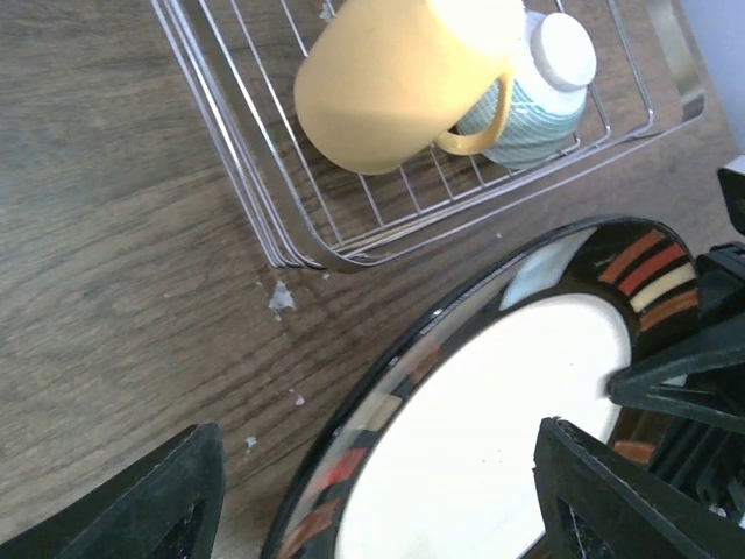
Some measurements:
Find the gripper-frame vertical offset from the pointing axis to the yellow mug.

73 millimeters up

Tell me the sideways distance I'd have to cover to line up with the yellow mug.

8 millimeters to the right

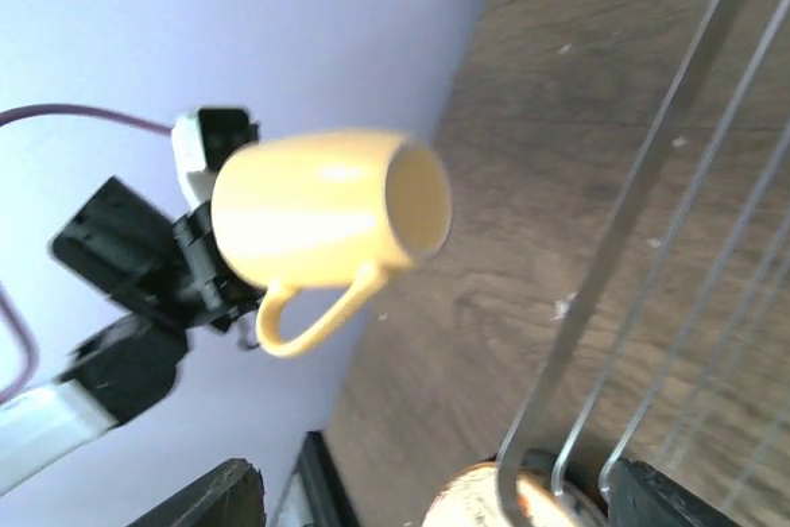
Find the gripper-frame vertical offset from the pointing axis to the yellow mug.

12 millimeters up

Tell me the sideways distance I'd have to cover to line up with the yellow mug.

44 millimeters to the left

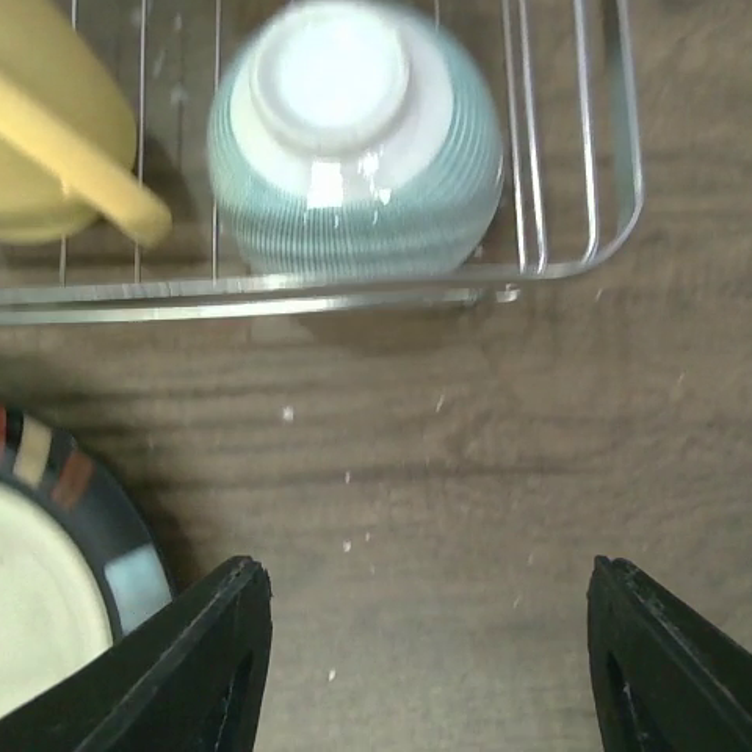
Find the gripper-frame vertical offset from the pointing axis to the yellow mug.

64 millimeters up

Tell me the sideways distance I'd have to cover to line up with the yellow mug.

112 millimeters to the left

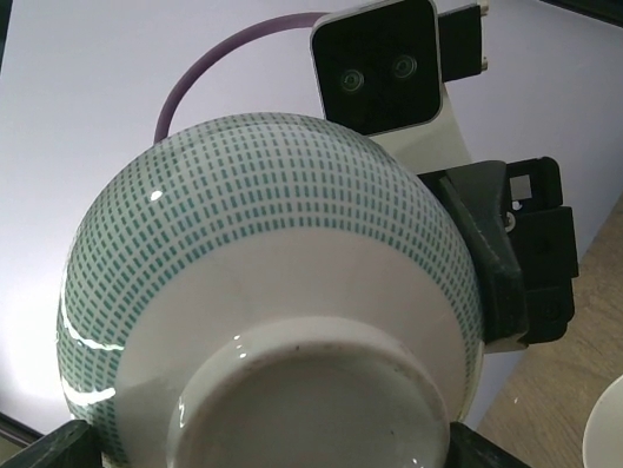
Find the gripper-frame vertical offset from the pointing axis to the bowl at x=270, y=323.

33 millimeters up

